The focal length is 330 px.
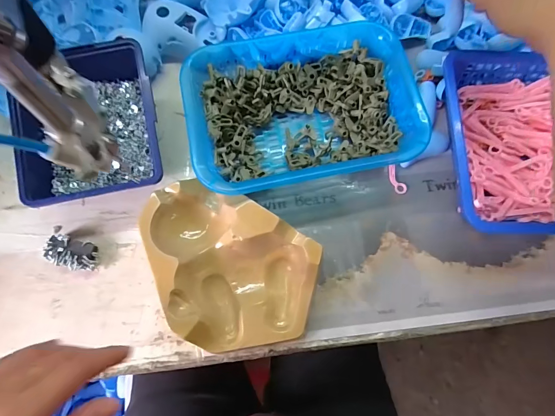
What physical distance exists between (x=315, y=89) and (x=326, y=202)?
14.3 centimetres

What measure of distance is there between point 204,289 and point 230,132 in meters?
0.180

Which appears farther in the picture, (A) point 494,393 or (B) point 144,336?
(A) point 494,393

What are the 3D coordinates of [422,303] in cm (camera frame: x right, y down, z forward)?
(15.9, 10.5, 36.4)

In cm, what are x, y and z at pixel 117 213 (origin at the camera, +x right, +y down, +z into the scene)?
(-19.1, 0.7, 39.7)

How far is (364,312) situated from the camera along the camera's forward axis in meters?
0.362

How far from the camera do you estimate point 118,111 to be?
0.391 meters

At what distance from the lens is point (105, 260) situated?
37.5 cm

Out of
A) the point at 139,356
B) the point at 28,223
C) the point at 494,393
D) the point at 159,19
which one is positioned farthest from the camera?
the point at 494,393

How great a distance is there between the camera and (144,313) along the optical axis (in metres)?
0.358

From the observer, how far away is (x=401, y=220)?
38.6cm

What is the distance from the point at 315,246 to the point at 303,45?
0.812 feet

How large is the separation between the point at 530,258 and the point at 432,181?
13.4cm

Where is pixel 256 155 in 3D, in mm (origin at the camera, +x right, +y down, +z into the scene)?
(-25, -64, 404)

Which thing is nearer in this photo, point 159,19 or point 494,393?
point 159,19

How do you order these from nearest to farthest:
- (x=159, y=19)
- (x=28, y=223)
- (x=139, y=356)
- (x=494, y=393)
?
(x=139, y=356)
(x=28, y=223)
(x=159, y=19)
(x=494, y=393)

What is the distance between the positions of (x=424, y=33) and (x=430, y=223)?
26.6 centimetres

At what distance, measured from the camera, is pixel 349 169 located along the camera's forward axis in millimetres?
358

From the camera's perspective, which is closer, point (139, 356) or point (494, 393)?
point (139, 356)

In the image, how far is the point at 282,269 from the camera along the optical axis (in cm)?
35.3

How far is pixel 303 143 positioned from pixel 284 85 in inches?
2.95

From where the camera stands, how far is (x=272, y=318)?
33.3 centimetres

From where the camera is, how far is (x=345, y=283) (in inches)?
14.57
